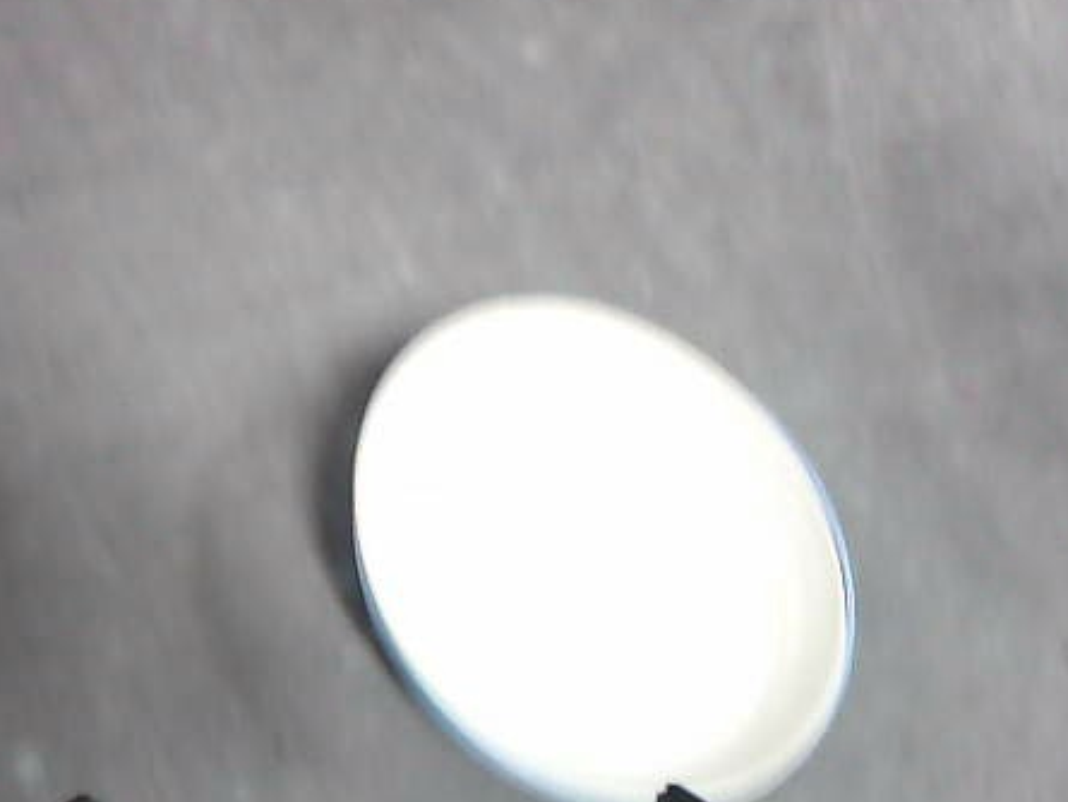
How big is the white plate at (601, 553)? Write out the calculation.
Physical size ~ 21.1 cm
Edge pixels: (397, 358), (797, 759)
Apparent size = sqrt((797 - 397)**2 + (759 - 358)**2) = 566 px
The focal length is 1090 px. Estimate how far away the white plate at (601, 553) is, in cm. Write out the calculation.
Depth = focal length * physical size / apparent size = 1090 * 21.1 / 566 = 40.6 cm
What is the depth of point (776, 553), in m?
0.44
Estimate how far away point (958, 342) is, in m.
0.54
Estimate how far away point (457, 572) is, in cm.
40.7
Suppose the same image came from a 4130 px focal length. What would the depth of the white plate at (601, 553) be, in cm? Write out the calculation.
Depth = focal length * physical size / apparent size = 4130 * 21.1 / 566 = 154.0 cm
